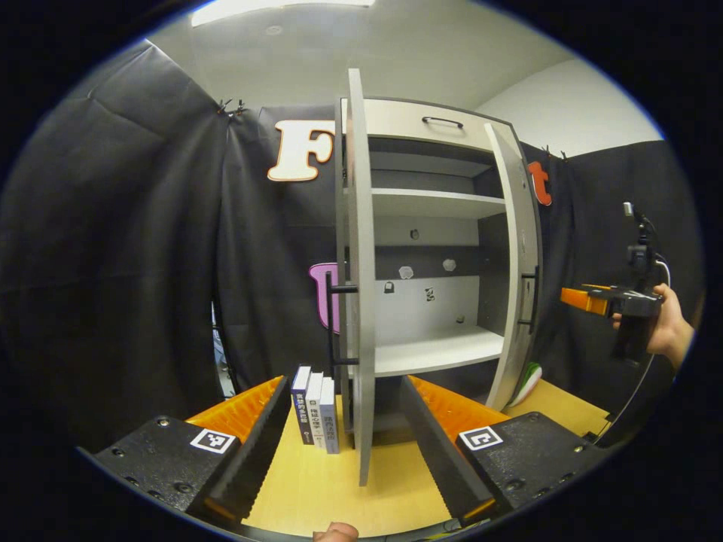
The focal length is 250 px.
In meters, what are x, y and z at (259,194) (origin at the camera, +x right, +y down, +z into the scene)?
(-0.362, -0.316, 0.771)

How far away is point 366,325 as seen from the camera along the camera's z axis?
235 mm

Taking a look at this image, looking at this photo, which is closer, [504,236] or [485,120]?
[485,120]

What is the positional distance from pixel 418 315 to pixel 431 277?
0.16 metres

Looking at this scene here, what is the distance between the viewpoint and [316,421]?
0.51 m

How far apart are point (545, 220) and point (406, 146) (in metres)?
0.84

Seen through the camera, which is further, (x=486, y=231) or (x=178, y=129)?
(x=486, y=231)

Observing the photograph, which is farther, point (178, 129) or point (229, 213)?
point (229, 213)

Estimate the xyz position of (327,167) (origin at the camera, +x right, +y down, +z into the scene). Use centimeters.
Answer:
(-11.8, -42.8, 79.5)

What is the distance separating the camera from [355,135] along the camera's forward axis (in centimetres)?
22.6

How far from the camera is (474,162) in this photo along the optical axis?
0.62 m

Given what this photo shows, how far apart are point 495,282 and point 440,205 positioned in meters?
0.35

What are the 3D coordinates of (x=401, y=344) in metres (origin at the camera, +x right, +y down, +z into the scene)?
(0.125, 0.256, 0.705)

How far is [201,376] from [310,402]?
387mm

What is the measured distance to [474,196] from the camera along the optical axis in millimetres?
547

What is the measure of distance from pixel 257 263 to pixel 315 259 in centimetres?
21.1

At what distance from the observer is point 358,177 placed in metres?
0.23

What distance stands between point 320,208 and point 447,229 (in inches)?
18.00

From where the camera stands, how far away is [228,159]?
2.370ft

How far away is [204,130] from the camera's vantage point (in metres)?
0.56

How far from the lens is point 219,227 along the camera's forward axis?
2.387 feet
